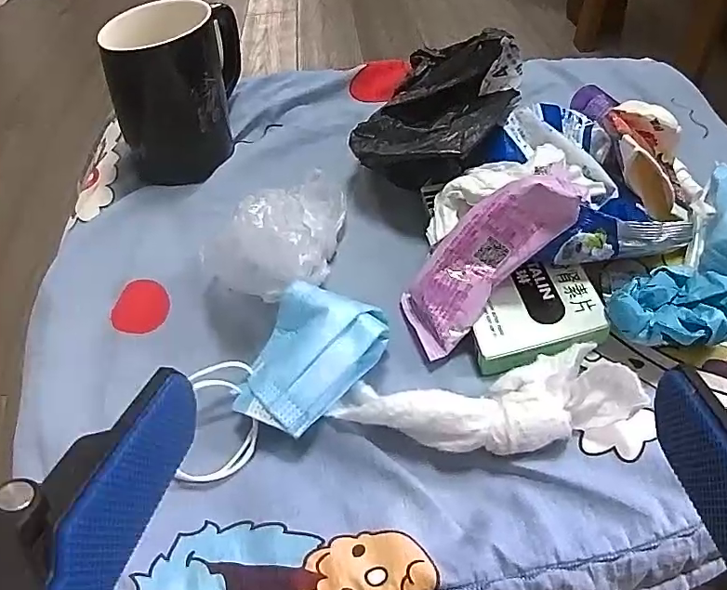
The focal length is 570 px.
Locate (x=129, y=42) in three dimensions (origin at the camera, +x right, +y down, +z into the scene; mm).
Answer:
(-169, -170, 349)

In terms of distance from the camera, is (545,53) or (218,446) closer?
(218,446)

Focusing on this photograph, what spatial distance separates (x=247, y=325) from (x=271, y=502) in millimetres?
102

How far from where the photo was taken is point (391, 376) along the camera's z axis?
28.6 centimetres

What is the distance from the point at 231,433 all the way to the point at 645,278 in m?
0.22

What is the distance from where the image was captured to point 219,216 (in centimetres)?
36.5

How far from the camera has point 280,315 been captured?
0.28 m

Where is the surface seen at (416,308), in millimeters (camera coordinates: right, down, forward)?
(28, 7, 300)

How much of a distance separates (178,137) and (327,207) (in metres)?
0.11

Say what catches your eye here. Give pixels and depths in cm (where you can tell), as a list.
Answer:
- pink wrapper (489, 253): 27.9 cm
- mask (310, 360): 25.4 cm
- trash (526, 216): 26.3 cm
- green box (540, 318): 28.0 cm
- clear bag (278, 234)
- twisted tissue (480, 415): 24.0 cm

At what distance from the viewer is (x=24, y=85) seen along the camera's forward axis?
1.05 metres

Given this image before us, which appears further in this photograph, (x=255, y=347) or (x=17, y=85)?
(x=17, y=85)

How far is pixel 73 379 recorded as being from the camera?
28.8cm

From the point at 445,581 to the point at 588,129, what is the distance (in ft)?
0.95

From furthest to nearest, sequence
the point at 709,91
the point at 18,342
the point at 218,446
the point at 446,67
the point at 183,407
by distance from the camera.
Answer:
the point at 709,91
the point at 18,342
the point at 446,67
the point at 218,446
the point at 183,407

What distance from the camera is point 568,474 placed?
0.24 meters

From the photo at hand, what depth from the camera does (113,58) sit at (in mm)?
312

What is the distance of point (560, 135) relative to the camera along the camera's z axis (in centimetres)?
31.1
